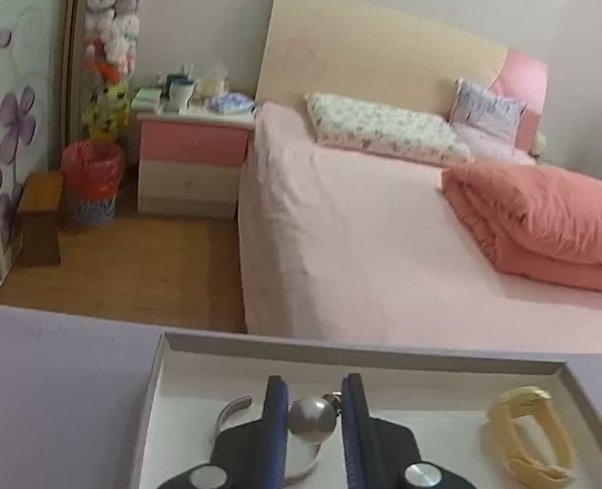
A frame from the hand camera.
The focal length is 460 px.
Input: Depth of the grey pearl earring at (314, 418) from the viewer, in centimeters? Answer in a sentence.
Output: The camera is separated from the grey pearl earring at (314, 418) by 12.0 cm.
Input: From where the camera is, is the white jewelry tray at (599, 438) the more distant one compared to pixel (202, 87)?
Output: no
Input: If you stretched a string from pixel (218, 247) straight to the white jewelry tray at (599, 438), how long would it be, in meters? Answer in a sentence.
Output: The distance from pixel (218, 247) to the white jewelry tray at (599, 438) is 1.619 m.
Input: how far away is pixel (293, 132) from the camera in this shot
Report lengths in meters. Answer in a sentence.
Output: The estimated depth of pixel (293, 132) from the camera is 1.756 m.
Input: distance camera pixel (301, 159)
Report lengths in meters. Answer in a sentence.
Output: The distance between the lens and pixel (301, 159) is 1.530 m.
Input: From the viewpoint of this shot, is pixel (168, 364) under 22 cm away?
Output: no
